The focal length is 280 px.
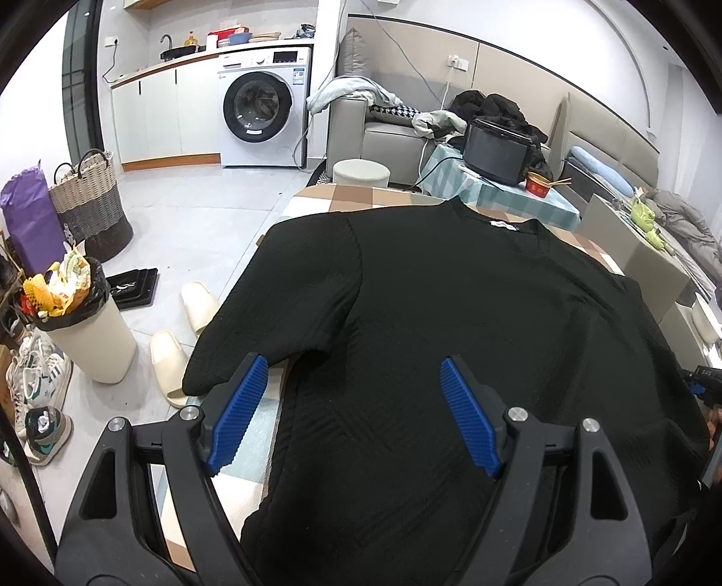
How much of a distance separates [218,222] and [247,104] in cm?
88.0

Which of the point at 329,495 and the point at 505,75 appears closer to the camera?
the point at 329,495

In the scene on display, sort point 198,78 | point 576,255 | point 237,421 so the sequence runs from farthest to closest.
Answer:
point 198,78 → point 576,255 → point 237,421

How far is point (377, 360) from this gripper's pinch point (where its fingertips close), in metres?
0.121

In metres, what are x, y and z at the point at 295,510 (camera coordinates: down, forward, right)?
(0.141, 0.133, -0.036)

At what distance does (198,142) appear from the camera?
1.648 meters

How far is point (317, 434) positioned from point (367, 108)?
5.770ft

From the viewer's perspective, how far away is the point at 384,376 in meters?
0.234

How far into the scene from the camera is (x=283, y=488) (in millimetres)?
143

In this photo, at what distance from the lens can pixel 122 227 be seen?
106.2 centimetres

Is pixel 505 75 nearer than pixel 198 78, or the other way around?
pixel 198 78

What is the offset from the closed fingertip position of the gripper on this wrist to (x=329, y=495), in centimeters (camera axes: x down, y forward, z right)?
(10.1, 1.4, -1.5)

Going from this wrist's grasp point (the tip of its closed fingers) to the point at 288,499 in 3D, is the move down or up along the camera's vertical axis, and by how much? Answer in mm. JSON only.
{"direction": "down", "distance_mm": 102}

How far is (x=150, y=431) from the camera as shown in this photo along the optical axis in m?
0.064

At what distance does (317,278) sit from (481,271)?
8.72 inches

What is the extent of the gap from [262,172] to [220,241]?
863mm

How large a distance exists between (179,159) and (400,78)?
188.4 cm

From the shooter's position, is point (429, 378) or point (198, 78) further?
point (198, 78)

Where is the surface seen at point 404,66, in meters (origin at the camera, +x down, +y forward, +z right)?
(-1.881, 1.793, 0.439)

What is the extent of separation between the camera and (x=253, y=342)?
0.220m

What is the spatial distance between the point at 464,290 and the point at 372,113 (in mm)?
1619

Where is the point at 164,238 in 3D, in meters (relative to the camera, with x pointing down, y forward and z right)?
(-0.256, 1.199, -0.980)

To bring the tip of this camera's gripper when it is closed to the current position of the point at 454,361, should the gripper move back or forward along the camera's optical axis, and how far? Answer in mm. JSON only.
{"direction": "back", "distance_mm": 26}

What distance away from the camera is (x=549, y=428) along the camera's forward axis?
0.207ft

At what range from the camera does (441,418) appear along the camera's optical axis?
20.6 cm

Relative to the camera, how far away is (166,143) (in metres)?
1.630

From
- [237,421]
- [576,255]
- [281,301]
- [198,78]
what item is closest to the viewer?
[237,421]
